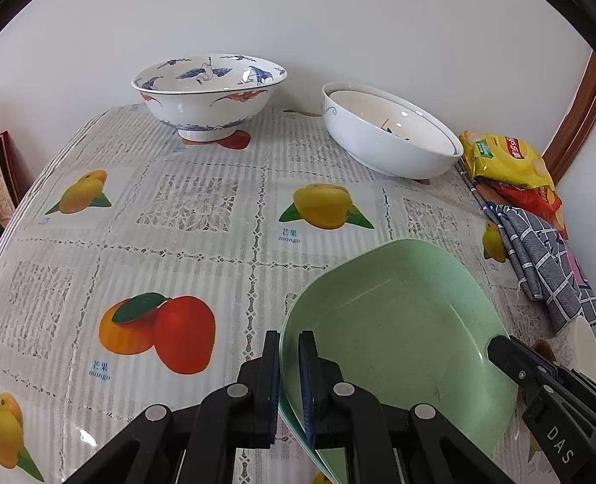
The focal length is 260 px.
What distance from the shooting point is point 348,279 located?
13.7 centimetres

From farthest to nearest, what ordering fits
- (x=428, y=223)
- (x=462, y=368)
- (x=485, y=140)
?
(x=485, y=140)
(x=428, y=223)
(x=462, y=368)

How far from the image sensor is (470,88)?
351 mm

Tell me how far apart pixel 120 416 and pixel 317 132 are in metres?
0.377

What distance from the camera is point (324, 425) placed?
6.1 centimetres

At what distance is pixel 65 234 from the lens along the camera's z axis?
0.169 meters

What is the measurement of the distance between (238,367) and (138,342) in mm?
67

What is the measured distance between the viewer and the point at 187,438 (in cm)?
5.4

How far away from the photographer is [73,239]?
168 mm

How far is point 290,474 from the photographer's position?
105mm

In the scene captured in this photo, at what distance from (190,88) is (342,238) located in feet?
0.976

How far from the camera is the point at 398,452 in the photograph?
2.21 inches

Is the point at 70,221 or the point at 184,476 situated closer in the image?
the point at 184,476

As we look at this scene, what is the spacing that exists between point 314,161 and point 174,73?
234 millimetres

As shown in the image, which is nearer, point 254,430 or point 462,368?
point 254,430

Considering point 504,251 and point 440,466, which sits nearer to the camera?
point 440,466

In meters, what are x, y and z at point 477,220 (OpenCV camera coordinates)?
(0.241, -0.036, 0.297)

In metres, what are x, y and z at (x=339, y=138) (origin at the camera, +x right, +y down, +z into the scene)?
(0.047, -0.118, 0.282)

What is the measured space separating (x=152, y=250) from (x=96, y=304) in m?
0.061

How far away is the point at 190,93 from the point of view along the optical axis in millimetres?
193

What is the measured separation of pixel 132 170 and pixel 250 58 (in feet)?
0.726

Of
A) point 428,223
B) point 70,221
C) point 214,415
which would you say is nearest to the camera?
point 214,415

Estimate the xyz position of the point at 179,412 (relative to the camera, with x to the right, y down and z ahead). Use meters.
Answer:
(-0.035, 0.050, 0.061)
